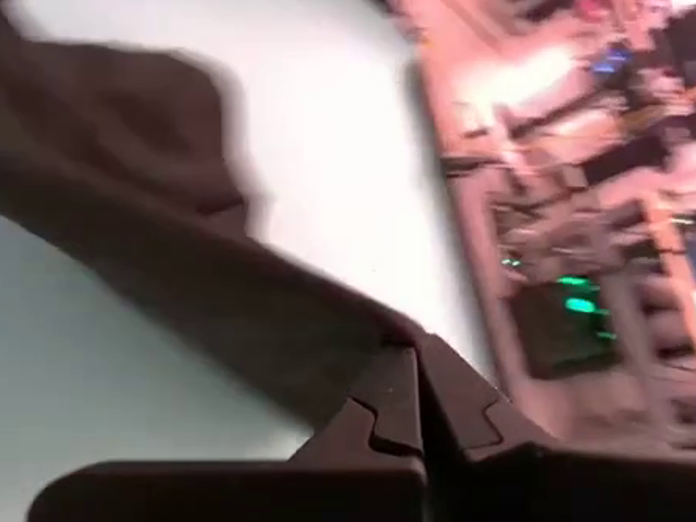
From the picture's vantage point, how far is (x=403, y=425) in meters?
0.066

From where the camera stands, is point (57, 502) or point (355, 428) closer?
point (57, 502)

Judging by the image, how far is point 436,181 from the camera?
522mm

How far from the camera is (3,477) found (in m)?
0.166

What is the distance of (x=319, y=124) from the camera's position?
39.2 centimetres

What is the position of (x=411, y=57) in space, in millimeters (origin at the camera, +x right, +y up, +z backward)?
(73, 235, -589)

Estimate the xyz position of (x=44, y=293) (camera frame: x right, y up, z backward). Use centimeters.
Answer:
(-11.8, -1.3, -19.7)

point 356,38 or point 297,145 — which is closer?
point 297,145

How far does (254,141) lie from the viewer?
0.326 metres

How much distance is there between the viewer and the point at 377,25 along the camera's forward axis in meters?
0.546

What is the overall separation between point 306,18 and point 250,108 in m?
0.150

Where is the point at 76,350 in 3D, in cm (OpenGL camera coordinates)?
(-10.7, -3.5, -19.9)

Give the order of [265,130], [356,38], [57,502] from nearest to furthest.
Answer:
[57,502], [265,130], [356,38]

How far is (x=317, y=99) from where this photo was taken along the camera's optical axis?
1.320ft

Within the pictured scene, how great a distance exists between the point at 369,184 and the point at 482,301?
17.4 centimetres

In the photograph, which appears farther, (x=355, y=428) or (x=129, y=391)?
(x=129, y=391)

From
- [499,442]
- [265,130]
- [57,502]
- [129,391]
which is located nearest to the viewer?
[57,502]

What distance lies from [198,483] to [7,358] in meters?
0.184

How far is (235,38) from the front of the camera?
349 millimetres

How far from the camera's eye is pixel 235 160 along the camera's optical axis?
30.6cm

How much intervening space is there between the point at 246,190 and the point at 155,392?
13.3cm

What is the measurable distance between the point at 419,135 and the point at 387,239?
167mm

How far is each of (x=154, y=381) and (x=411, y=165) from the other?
0.340 metres
